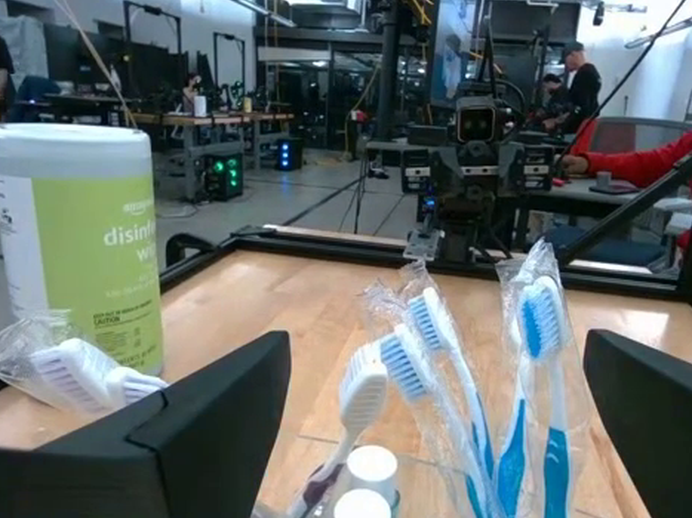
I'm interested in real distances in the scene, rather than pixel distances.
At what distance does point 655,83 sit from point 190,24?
5.12 m

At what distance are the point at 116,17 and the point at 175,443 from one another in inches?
234.53

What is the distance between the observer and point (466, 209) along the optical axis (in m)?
0.74

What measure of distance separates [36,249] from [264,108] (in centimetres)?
554.6

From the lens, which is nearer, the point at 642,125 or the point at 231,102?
the point at 642,125

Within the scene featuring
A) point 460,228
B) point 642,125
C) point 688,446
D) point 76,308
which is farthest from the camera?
point 642,125

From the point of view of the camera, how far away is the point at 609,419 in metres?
0.09

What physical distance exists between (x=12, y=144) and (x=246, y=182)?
533.8 centimetres

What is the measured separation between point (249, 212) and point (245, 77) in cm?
206.0

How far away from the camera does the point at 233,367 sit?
8.6cm

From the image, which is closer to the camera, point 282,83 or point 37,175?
point 37,175

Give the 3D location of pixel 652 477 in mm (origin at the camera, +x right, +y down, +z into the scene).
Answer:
(54, 39, 79)

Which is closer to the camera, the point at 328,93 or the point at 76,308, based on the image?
the point at 76,308

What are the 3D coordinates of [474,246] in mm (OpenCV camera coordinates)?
(209, -20, 760)

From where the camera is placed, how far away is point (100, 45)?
4.34 meters

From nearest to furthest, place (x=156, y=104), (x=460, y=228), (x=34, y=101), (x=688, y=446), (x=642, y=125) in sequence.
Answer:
1. (x=688, y=446)
2. (x=460, y=228)
3. (x=642, y=125)
4. (x=34, y=101)
5. (x=156, y=104)

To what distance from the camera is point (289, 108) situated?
578.2cm

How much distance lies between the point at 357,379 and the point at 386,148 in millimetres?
1278

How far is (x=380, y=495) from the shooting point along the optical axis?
0.658 ft

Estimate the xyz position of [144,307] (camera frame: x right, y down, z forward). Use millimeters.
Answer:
(-164, 40, 410)

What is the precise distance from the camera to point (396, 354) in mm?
189

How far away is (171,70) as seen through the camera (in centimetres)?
490.9

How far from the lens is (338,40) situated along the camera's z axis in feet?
17.80
